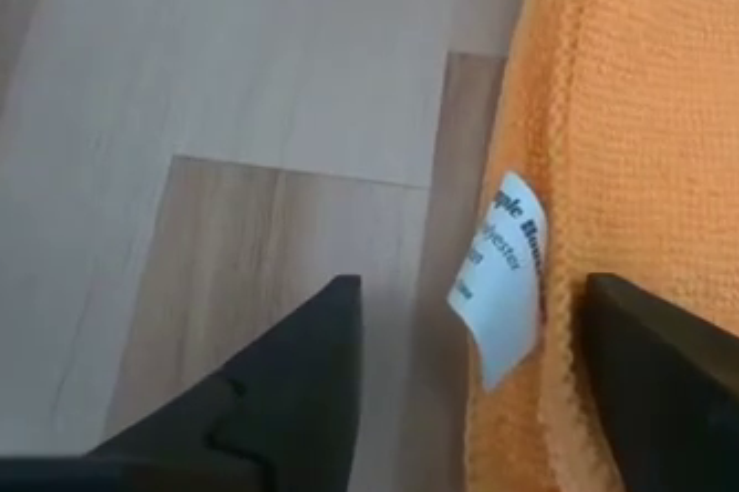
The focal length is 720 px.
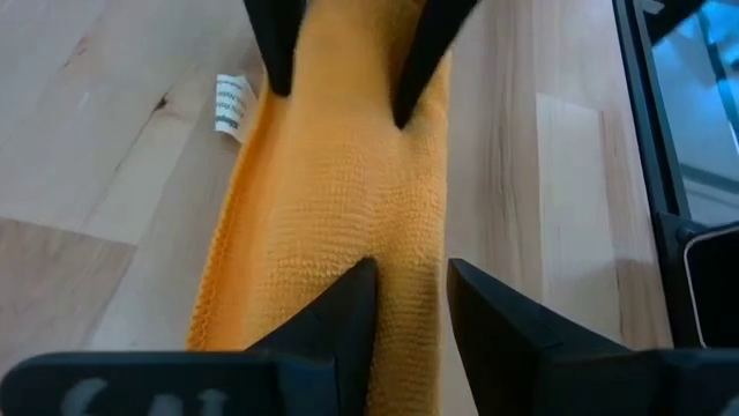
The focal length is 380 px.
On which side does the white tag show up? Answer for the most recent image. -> left
